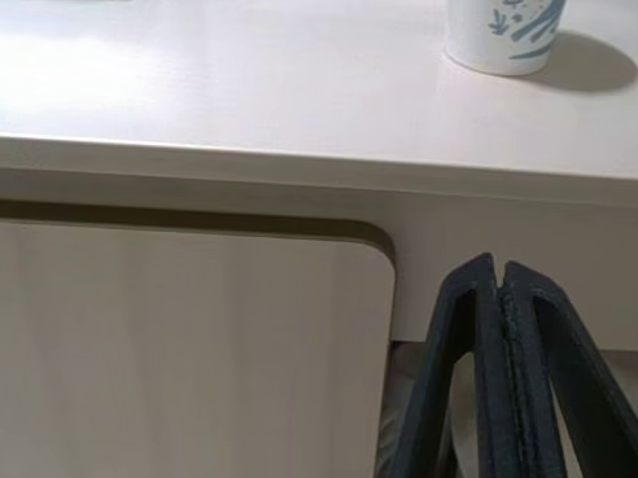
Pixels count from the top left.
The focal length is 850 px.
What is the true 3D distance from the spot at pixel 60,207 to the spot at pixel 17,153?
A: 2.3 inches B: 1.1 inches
B
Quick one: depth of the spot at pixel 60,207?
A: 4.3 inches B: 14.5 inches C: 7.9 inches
B
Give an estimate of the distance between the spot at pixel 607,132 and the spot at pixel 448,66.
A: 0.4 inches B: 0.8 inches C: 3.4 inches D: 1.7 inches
C
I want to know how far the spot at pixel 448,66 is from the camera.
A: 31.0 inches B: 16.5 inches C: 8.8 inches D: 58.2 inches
B
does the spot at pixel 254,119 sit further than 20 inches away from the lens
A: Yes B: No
B
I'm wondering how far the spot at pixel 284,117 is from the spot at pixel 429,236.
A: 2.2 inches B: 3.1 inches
B
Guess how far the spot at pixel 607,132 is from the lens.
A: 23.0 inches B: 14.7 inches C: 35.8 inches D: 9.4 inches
B
